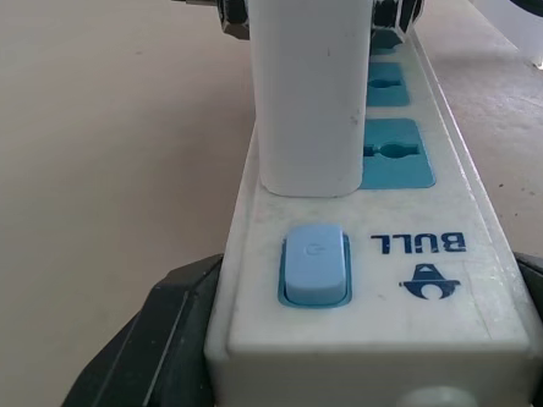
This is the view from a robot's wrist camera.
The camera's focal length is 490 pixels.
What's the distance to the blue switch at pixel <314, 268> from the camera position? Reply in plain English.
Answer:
From the viewpoint of this photo, the blue switch at pixel <314, 268> is 8.5 cm away.
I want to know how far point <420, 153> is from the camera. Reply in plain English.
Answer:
Measured from the camera, point <420, 153> is 11.8 cm away.
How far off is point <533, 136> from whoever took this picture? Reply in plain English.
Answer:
In this image, the depth of point <533, 136> is roughly 17.7 cm.
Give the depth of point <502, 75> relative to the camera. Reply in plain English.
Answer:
Looking through the camera, point <502, 75> is about 22.2 cm away.
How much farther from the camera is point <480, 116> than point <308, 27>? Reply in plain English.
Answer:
Taking point <308, 27> as the reference, point <480, 116> is farther away by 10.7 cm.
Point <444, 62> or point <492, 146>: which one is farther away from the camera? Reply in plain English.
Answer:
Of the two, point <444, 62> and point <492, 146>, the farther is point <444, 62>.
